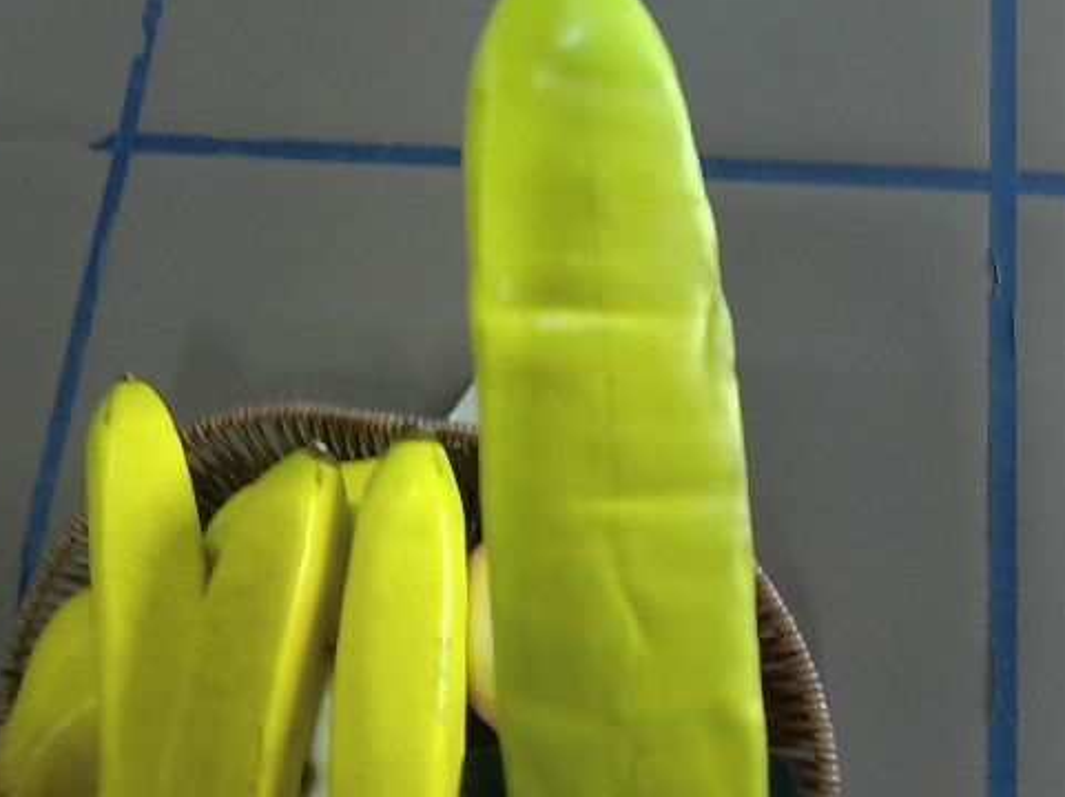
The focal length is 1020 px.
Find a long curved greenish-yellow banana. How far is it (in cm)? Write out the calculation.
Position in the image: (401, 647)
Edges: (341, 617), (463, 618)
Apparent span = √((463 − 341)² + (618 − 617)²) = 122 px
Actual span ≈ 3.8 cm
Depth = focal length × actual span / apparent span = 1020 × 3.8 / 122 = 31.8 cm
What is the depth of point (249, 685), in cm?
31.1
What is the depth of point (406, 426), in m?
0.393
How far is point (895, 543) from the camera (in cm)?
39.6
